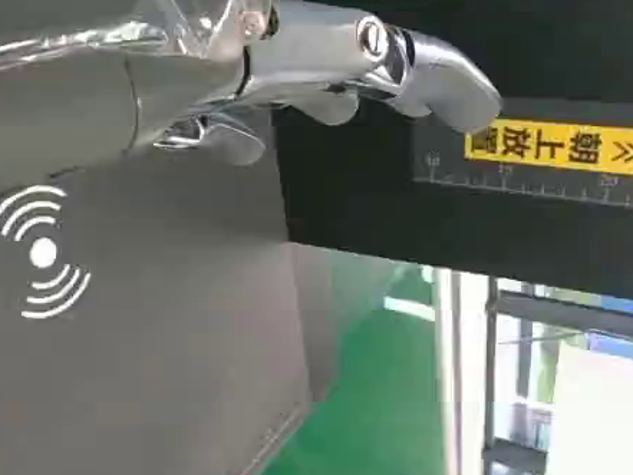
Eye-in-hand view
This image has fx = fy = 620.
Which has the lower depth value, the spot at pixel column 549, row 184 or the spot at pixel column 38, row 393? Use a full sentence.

Between the spot at pixel column 549, row 184 and the spot at pixel column 38, row 393, the one more in the foreground is the spot at pixel column 38, row 393.

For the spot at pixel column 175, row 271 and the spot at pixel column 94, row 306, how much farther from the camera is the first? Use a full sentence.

Depth-wise, the spot at pixel column 175, row 271 exceeds the spot at pixel column 94, row 306 by 46 mm.

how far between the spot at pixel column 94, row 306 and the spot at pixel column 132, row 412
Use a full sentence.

A string stretched from the spot at pixel column 94, row 306 to the spot at pixel column 132, row 412 would measure 61 mm.

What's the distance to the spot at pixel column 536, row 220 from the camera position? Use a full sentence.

In this image, the depth of the spot at pixel column 536, row 220 is roughly 297 mm.

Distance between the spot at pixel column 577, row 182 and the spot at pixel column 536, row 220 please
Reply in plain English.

Straight-line distance, the spot at pixel column 577, row 182 to the spot at pixel column 536, row 220: 27 mm.

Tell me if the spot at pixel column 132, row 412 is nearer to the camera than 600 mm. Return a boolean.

True

